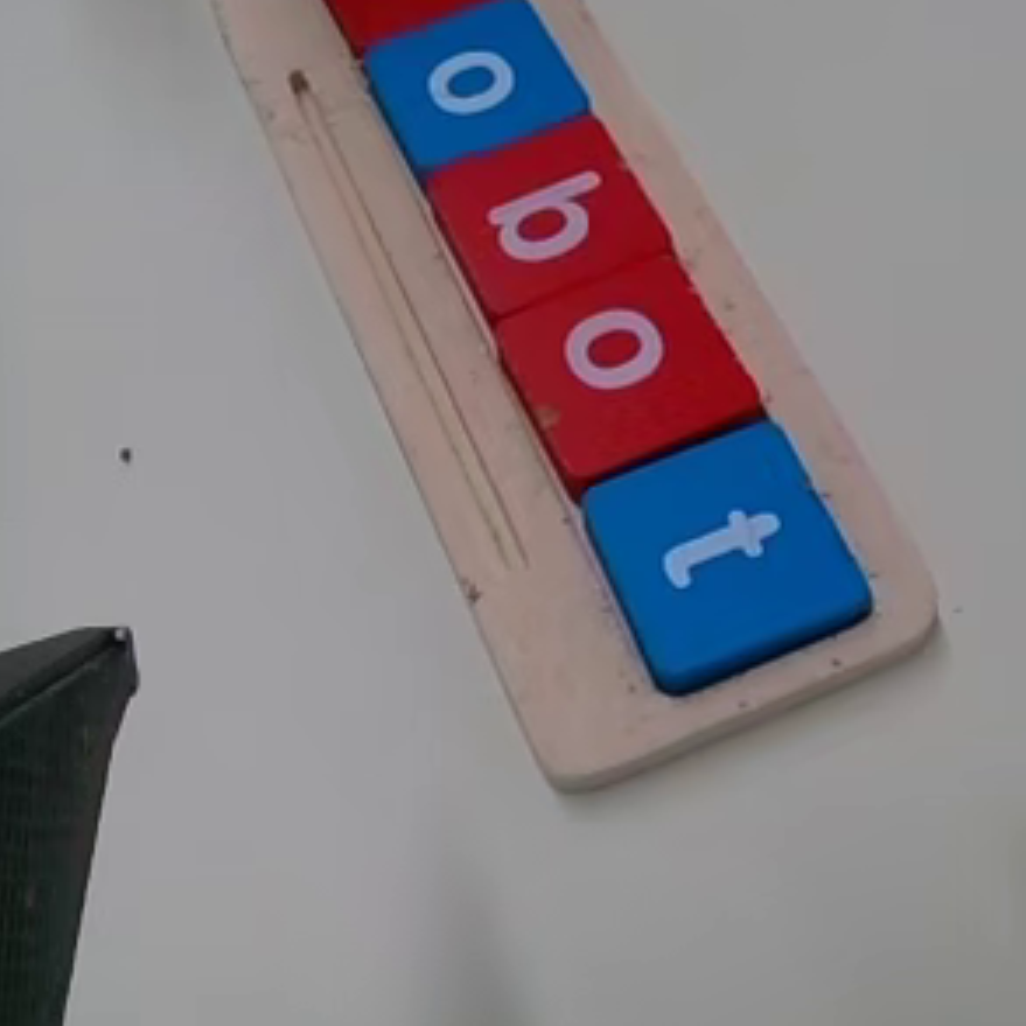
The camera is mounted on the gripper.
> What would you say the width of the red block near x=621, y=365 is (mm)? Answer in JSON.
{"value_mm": 29}
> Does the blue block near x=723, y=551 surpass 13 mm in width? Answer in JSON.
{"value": true}
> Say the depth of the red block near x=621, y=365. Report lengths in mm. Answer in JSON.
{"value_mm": 194}
